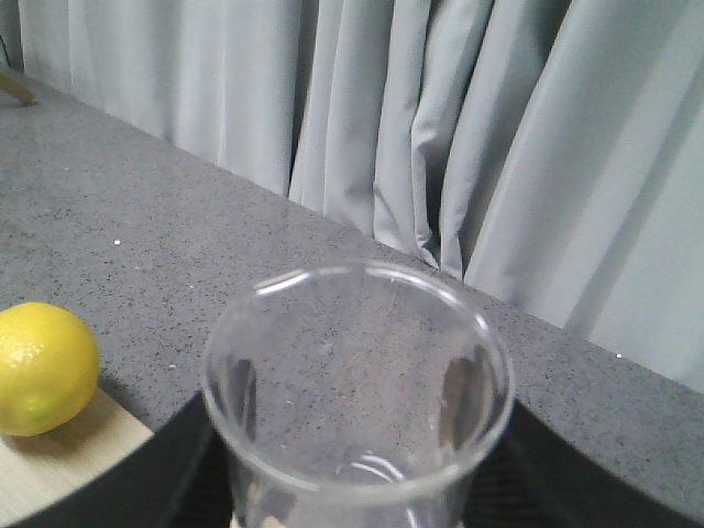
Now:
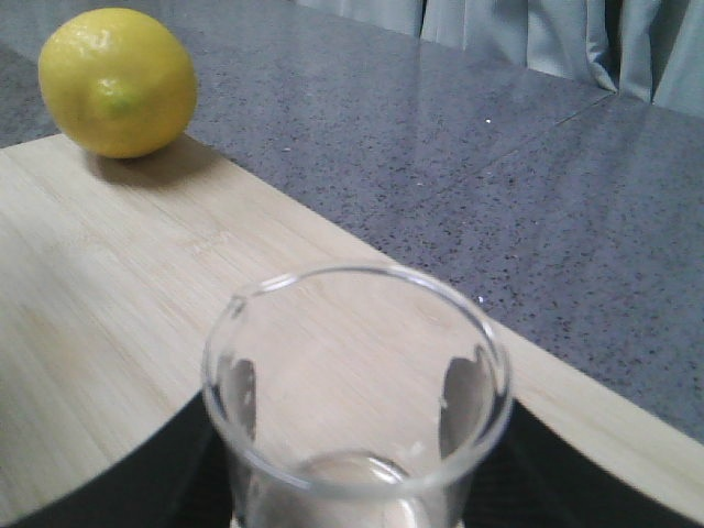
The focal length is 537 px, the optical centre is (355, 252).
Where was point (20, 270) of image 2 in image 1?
out of view
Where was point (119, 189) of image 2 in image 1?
[33, 462]
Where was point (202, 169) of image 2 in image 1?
[103, 427]
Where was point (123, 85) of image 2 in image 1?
[43, 398]
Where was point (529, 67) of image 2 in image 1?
[375, 239]
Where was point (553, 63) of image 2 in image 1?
[393, 237]
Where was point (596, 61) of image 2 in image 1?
[423, 246]
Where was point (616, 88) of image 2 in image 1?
[438, 266]
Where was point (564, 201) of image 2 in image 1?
hidden
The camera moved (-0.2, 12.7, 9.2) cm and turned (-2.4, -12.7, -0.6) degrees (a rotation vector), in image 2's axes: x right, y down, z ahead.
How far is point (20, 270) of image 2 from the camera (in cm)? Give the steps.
Same point in image 1: out of view, so can't triangulate
Depth ~ 19.0 cm
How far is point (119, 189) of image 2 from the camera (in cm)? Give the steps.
Same point in image 1: (33, 462)
Lens distortion: small
With the camera's turn undone = (33, 462) rotated by (2.4, 12.7, 0.6) degrees = (179, 415)
Disparity in y = 415 - 189 = 226 px
Pixels from centre = 415 - 252 = 163 px
Depth = (focal length * move down - pixels from centre * move ahead) / disparity = (537 * 12.7 - 163 * 9.2) / 226 = (6819.9 - 1499.6) / 226 = 5320.3 / 226 = 23.5 cm
